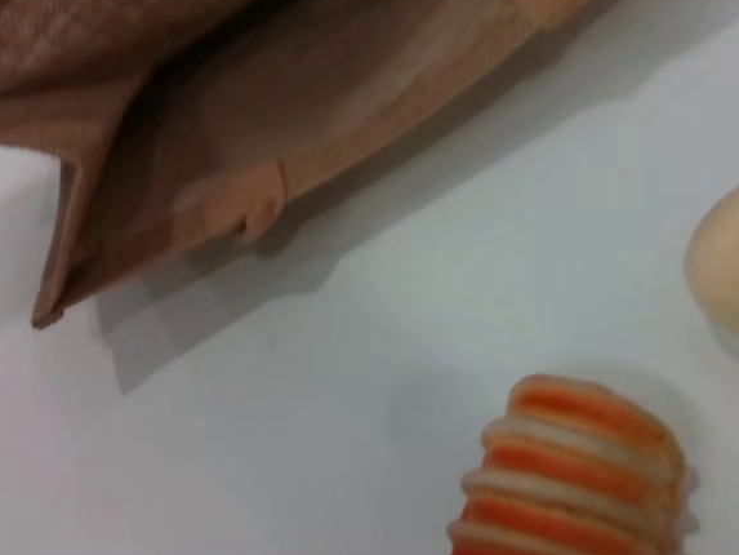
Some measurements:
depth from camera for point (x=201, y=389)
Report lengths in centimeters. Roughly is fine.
33 centimeters
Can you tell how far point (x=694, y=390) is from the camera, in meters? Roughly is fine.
0.25 meters
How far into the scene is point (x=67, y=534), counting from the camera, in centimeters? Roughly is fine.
32 centimeters
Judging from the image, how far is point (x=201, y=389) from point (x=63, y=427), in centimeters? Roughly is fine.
7 centimeters
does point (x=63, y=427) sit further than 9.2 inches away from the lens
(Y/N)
Y
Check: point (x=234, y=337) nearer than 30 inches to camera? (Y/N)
Y
